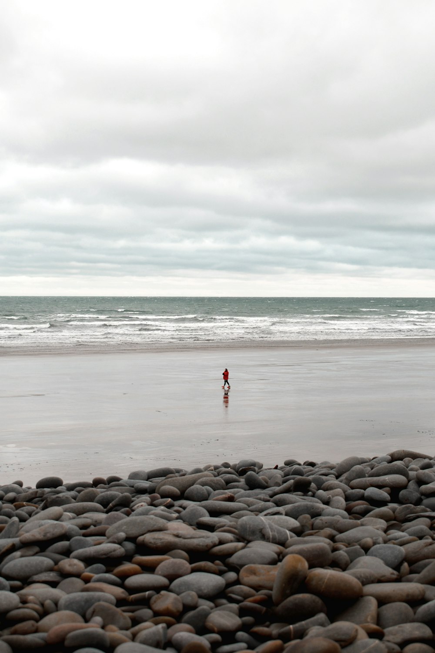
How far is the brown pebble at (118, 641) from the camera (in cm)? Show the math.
Opposite edges: (110, 648), (129, 638)
Physical size ≈ 11.4 cm
Size in the image = √((129 − 110)² + (648 − 638)²) = 21 px
Focal length ≈ 590 px
Depth = focal length × physical size ÷ size in the image = 590 × 11.4 ÷ 21 = 320.3 cm
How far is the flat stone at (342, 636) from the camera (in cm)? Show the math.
Opposite edges: (321, 633), (357, 633)
Physical size ≈ 19.8 cm
Size in the image = 357 − 321 = 36 px
Depth = focal length × physical size ÷ size in the image = 590 × 19.8 ÷ 36 = 324.5 cm
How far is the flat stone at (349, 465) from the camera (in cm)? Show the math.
Opposite edges: (336, 476), (367, 459)
Physical size ≈ 39.8 cm
Size in the image = √((367 − 336)² + (476 − 459)²) = 35 px
Depth = focal length × physical size ÷ size in the image = 590 × 39.8 ÷ 35 = 670.9 cm
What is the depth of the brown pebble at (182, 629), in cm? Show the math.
Opposite edges: (167, 637), (193, 628)
Physical size ≈ 16.1 cm
Size in the image = √((193 − 167)² + (637 − 628)²) = 28 px
Depth = focal length × physical size ÷ size in the image = 590 × 16.1 ÷ 28 = 339.2 cm
